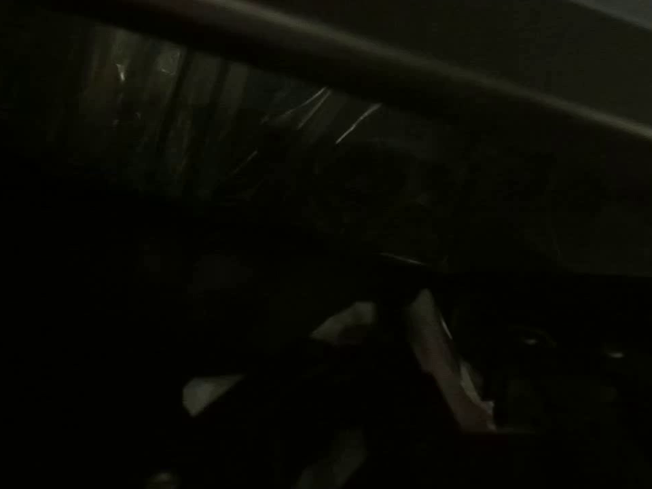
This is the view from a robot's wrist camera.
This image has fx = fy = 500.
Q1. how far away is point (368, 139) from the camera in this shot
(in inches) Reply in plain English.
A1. Estimated at 18.6 inches.

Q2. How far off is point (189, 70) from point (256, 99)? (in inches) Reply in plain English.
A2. About 2.4 inches apart.

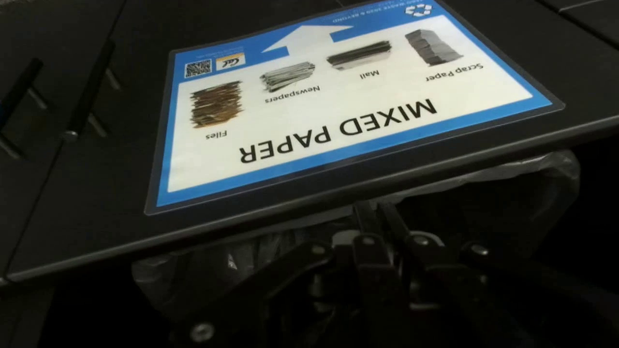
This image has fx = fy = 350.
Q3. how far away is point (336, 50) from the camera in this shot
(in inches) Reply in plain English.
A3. Estimated at 13.3 inches.

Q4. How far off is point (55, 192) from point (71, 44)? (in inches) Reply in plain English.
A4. About 11.2 inches apart.

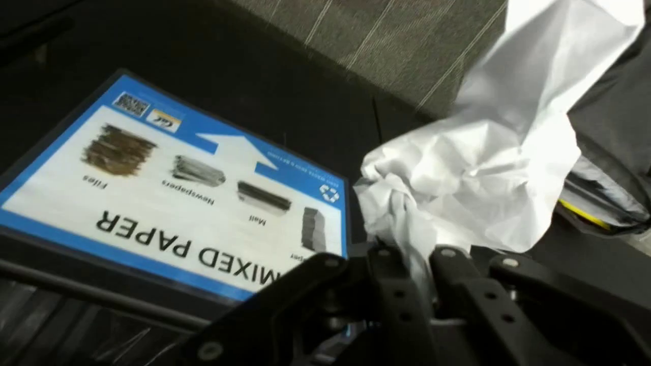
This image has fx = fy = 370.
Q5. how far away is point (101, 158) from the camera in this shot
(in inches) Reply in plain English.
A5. Estimated at 12.3 inches.

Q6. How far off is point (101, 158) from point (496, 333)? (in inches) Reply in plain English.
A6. About 12.9 inches apart.

